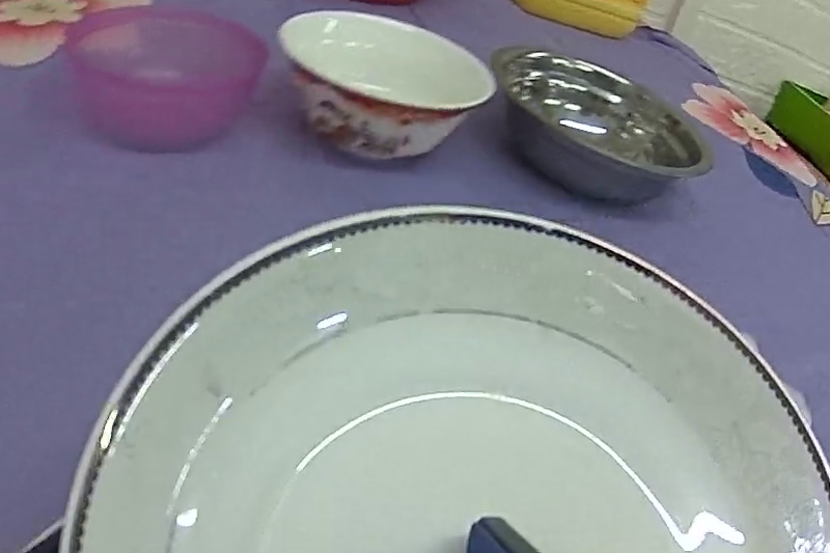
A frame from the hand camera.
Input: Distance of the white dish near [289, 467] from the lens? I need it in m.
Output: 0.154 metres
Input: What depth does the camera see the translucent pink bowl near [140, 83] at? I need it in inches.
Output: 12.5 inches
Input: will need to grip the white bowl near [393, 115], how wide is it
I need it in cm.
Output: 8.6 centimetres
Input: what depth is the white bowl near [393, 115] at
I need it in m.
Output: 0.344 metres
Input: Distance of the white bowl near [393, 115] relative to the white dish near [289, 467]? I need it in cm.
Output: 23.4 centimetres
